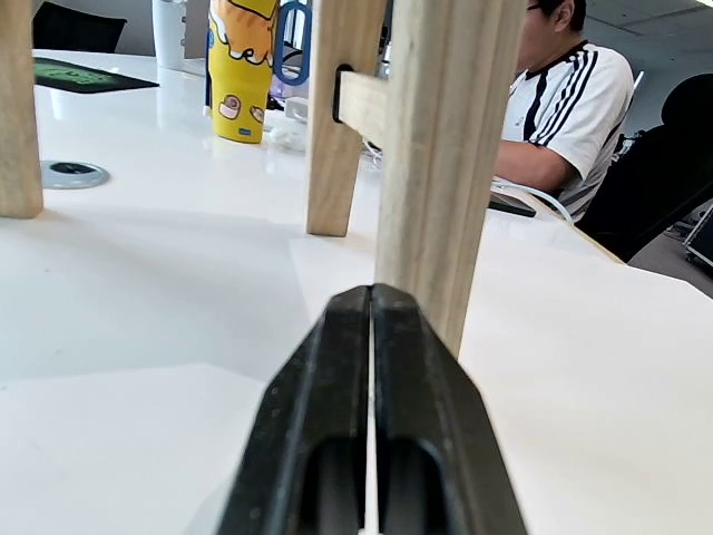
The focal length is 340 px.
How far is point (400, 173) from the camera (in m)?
0.100
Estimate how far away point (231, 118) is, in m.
0.460
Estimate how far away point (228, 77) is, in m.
0.435
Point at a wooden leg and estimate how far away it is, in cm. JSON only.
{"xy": [457, 45], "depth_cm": 8.7}
